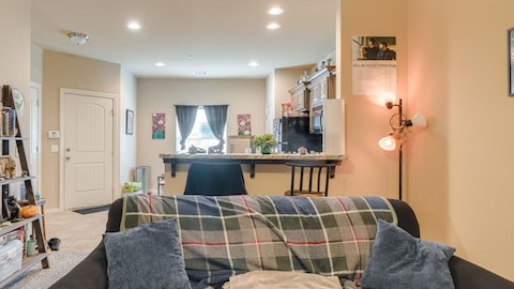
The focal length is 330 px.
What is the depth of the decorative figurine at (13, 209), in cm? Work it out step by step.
Edges: (11, 195), (15, 220)
True size ≈ 22.0 cm
Size in the image = √((15 − 11)² + (220 − 195)²) = 25 px
Depth = focal length × true size / size in the image = 330 × 22.0 / 25 = 290.4 cm
